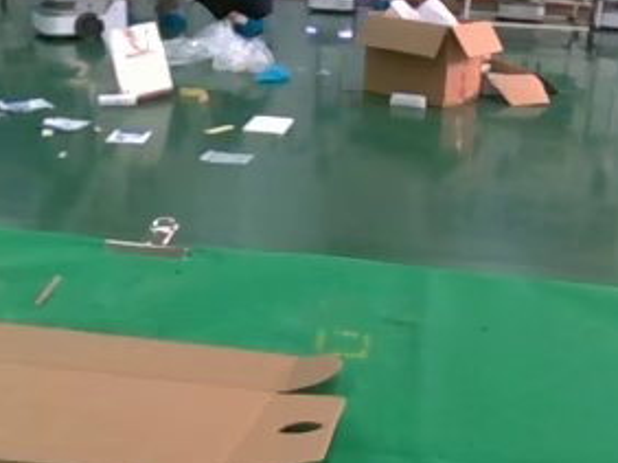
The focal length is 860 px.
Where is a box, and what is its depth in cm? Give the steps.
Location: (424, 58)
Opposite edges: (366, 56), (482, 66)
Span in the image = sqrt((482 - 366)^2 + (66 - 56)^2) = 116 px
Actual span: about 56.8 cm
Distance from the camera = focal length * actual span / span in the image = 860 * 56.8 / 116 = 421.1 cm
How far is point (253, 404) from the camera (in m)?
0.517
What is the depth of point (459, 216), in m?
2.974
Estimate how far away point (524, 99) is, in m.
4.157
